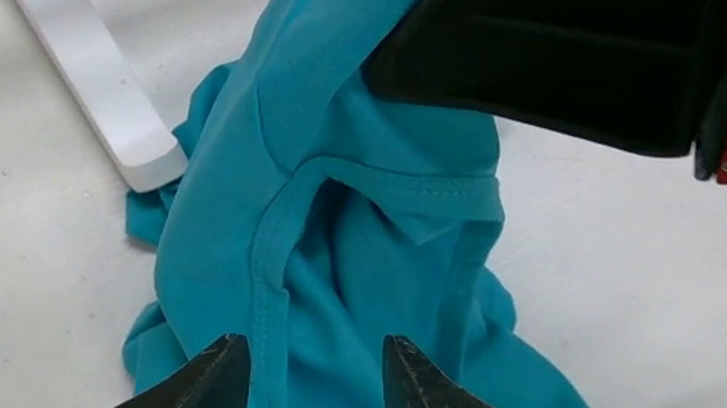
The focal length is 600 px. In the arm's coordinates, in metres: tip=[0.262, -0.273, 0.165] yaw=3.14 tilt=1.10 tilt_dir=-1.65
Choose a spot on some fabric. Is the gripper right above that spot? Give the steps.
Fabric: pixel (329, 225)
Spot straight below the gripper: (292, 364)
Offset right in the picture ≈ 0.014 m
Offset up in the picture ≈ 0.054 m
Picture right, in the arm's axes = (cos(yaw), sin(yaw)) = (cos(3.14), sin(3.14)) = (-1.000, 0.002)
Picture up, in the arm's axes = (-sin(yaw), cos(yaw)) = (-0.002, -1.000)
Move = offset right × picture right + offset up × picture up = 0.014 × (-1.000, 0.002) + 0.054 × (-0.002, -1.000) = (-0.014, -0.054) m
Target = tip + move = (0.262, -0.273) + (-0.014, -0.054) = (0.248, -0.327) m
Distance to move = √((-0.014)² + (-0.054)²) = 0.056 m
Lined up (within 0.02 m)? 0.056 ≥ 0.02, so no
